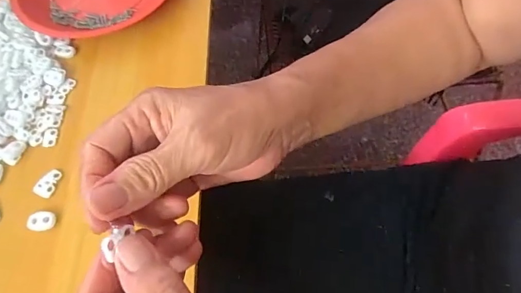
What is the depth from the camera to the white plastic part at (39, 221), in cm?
33.6
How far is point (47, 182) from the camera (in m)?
0.355
